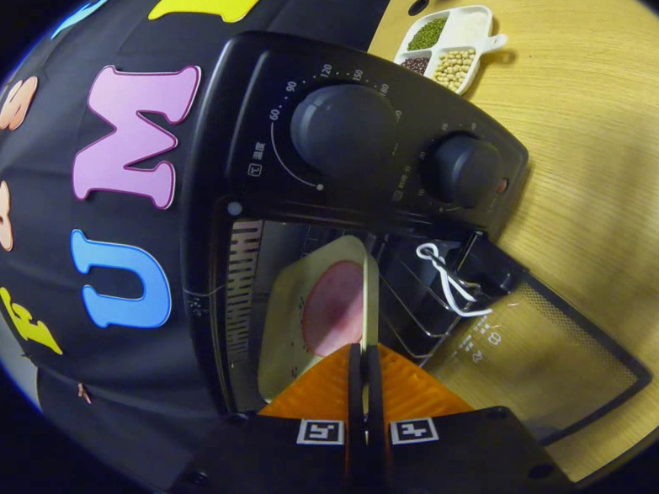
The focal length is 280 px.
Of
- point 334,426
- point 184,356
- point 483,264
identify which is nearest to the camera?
point 334,426

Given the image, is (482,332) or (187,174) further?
(482,332)

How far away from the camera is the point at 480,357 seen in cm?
17.6

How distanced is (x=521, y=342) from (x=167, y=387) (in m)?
1.037

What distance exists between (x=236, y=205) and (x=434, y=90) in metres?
0.094

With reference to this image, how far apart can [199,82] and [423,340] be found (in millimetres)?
668

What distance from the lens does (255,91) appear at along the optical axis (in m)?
0.073

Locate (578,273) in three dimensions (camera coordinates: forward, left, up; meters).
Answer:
(0.116, -0.149, -0.021)

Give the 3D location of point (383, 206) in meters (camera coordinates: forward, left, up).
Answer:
(0.112, -0.022, 0.019)

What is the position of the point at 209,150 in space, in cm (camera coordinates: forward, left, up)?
(7.8, 3.9, 3.5)

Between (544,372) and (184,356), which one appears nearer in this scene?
(544,372)

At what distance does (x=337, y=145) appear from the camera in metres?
0.081

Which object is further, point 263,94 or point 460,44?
point 460,44

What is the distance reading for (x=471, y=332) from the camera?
0.188m

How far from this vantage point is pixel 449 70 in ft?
0.645

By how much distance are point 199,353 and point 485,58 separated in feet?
1.133

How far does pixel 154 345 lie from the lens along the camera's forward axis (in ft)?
2.263

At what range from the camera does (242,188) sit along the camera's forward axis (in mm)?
89

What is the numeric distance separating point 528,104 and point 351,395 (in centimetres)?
24.1

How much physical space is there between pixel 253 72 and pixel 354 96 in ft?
0.114

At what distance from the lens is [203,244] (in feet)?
0.309

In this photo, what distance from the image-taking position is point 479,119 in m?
0.103

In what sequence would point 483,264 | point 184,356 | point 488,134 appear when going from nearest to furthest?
point 488,134
point 483,264
point 184,356
